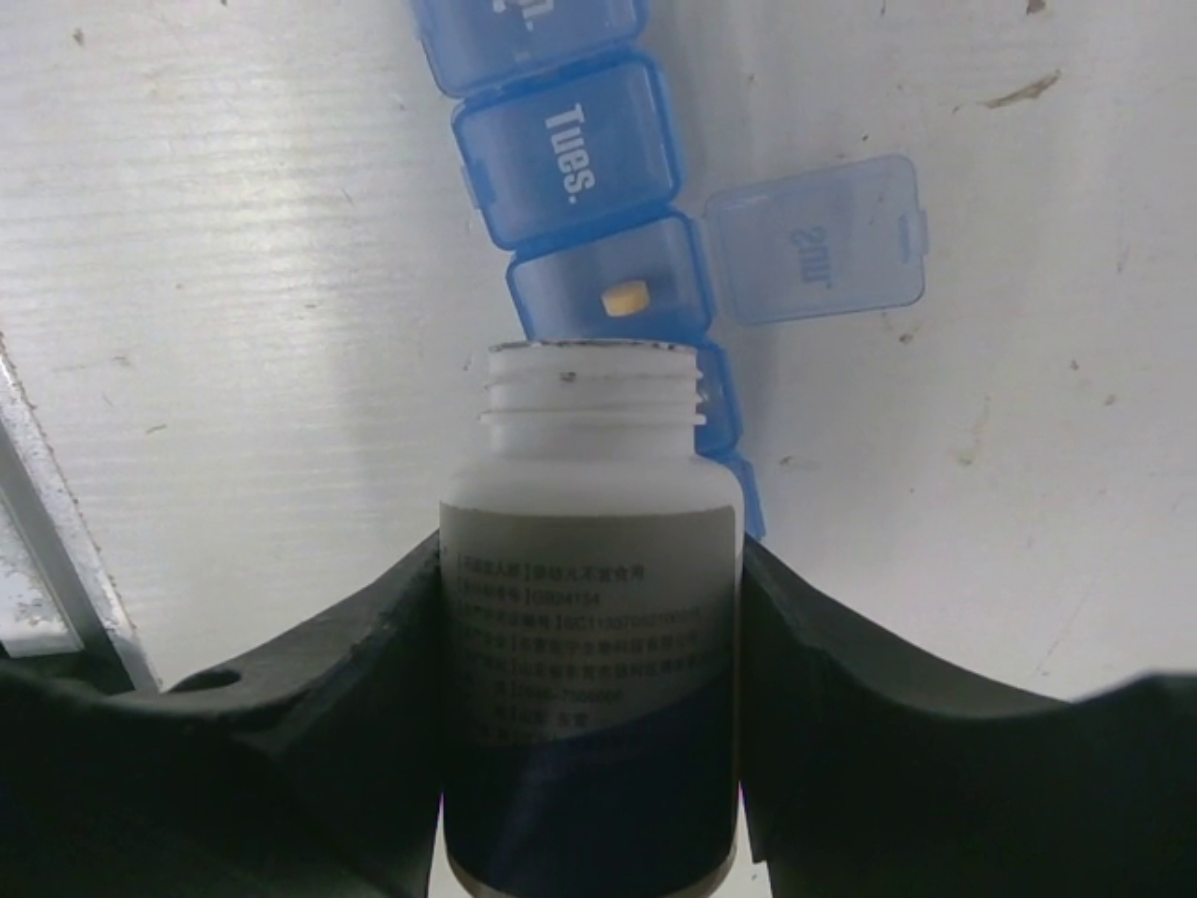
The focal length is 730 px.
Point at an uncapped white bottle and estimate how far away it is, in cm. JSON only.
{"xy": [590, 637], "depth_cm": 10.0}
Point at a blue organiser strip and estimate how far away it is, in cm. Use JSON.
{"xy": [560, 150], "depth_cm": 13.3}
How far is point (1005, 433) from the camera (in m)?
0.194
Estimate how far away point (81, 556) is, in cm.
19.2
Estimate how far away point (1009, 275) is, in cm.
17.4
